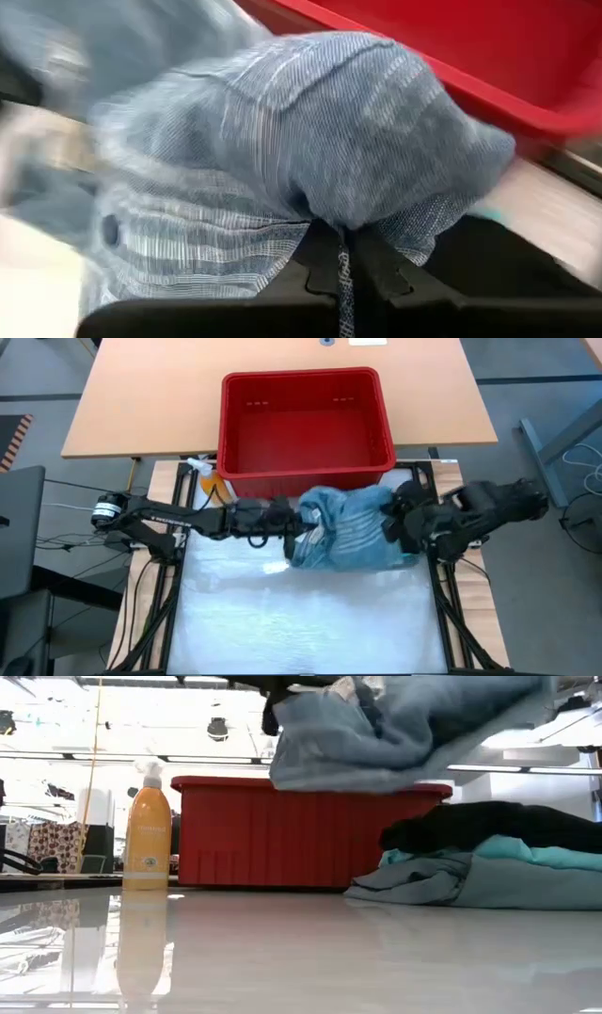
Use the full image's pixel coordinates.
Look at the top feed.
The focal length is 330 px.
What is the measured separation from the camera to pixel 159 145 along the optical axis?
0.434 feet

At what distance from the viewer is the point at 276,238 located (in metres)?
0.11

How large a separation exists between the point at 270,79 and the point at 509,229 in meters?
0.40

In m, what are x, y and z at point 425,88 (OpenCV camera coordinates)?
(0.035, -0.023, 0.092)

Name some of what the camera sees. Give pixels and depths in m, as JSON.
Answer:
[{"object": "shirt", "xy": [341, 241], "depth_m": 0.085}]

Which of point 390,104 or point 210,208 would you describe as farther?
point 210,208

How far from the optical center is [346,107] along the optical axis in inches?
3.58

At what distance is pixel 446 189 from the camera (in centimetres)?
10.2

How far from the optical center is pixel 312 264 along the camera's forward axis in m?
0.07

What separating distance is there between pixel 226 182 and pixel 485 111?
0.808ft

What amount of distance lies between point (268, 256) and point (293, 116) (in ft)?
0.16

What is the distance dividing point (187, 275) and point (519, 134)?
286mm

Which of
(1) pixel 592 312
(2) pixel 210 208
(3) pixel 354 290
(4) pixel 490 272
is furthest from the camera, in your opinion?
(4) pixel 490 272

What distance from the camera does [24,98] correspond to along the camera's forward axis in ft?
0.73

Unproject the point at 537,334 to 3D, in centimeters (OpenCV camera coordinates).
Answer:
(2.5, 1.8, 3.4)

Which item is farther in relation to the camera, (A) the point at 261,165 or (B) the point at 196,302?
(A) the point at 261,165

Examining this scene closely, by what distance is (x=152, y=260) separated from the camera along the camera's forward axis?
0.435 ft

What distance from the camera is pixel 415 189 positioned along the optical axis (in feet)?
0.32
